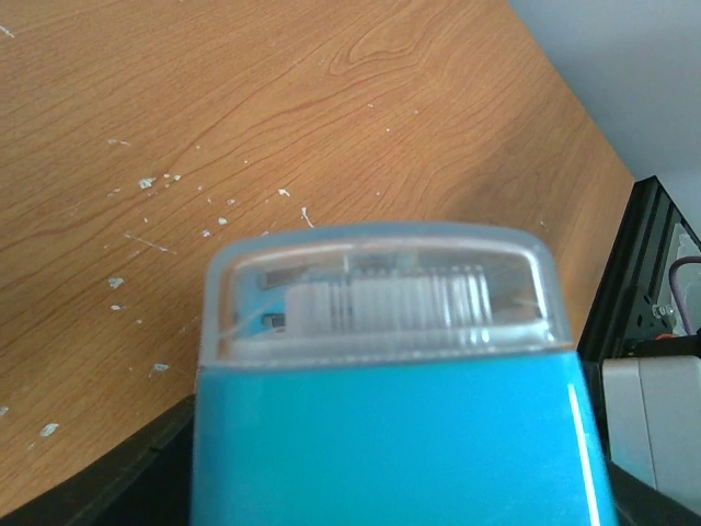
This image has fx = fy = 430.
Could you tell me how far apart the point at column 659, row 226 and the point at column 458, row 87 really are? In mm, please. 342
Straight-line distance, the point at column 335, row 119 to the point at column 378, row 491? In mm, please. 286
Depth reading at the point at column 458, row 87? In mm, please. 402
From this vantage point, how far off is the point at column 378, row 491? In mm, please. 58
